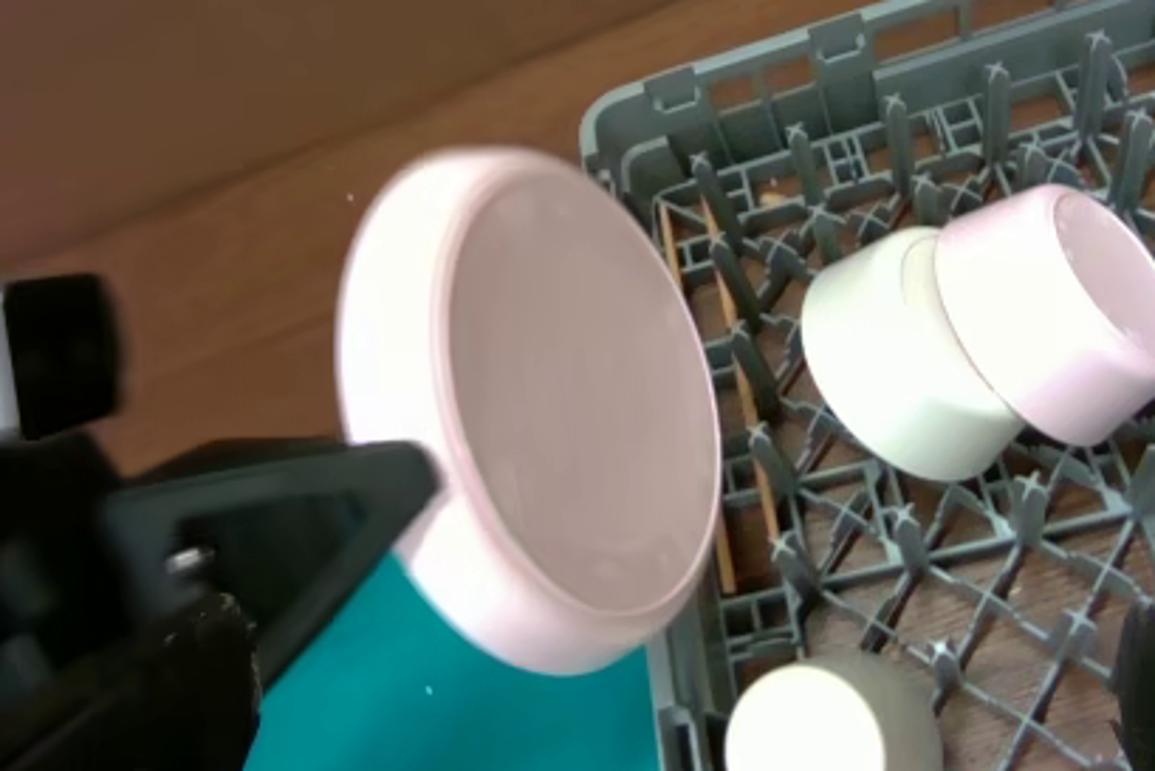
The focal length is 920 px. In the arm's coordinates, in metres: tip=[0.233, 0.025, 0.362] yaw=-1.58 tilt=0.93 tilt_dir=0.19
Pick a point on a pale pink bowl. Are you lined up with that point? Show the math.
Pale pink bowl: at (521, 360)
Going straight down, the gripper lands at: (886, 744)
Offset right in the picture ≈ -0.086 m
Offset up in the picture ≈ 0.099 m
Picture right, in the arm's axes = (cos(yaw), sin(yaw)) = (cos(-1.58), sin(-1.58)) = (-0.009, -1.000)
Picture up, in the arm's axes = (-sin(yaw), cos(yaw)) = (1.000, -0.009)
Move = offset right × picture right + offset up × picture up = -0.086 × (-0.009, -1.000) + 0.099 × (1.000, -0.009) = (0.100, 0.085) m
New position = tip + move = (0.233, 0.025) + (0.100, 0.085) = (0.333, 0.110) m
Distance to move = √(0.100² + 0.085²) = 0.131 m
Lined up (within 0.02 m)? 0.131 ≥ 0.02, so no
